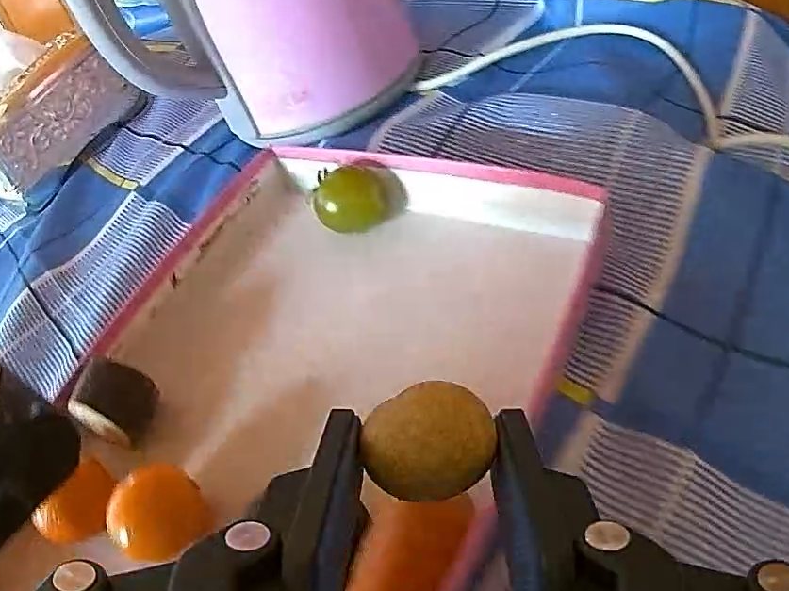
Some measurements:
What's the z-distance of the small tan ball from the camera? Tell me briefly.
10.3cm, roughly.
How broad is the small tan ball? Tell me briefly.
Looks like 2.6cm.
